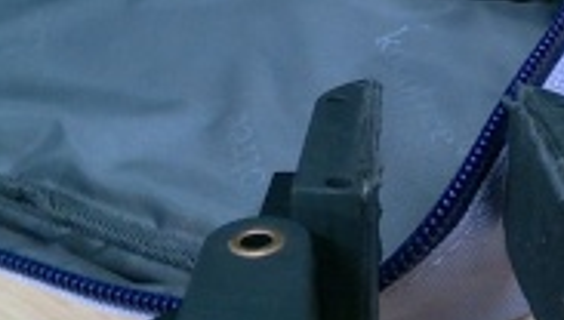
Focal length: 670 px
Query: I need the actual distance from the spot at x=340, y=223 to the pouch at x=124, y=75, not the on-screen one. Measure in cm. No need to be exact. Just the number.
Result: 12
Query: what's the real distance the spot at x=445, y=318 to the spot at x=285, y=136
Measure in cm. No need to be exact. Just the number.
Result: 6
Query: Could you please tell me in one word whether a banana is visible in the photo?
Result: No
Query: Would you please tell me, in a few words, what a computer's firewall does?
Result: Filters network traffic
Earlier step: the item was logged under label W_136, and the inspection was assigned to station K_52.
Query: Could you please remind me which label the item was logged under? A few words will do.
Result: Label W_136
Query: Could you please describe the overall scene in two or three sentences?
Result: Dark gripper parts reach over an open fabric item with a grey-blue lining. A zipper curves along its edge, and a light-coloured surface shows in the lower left corner.
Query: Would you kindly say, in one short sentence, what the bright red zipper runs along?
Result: The zipper is actually blue, and it runs along the edge of the open fabric item.
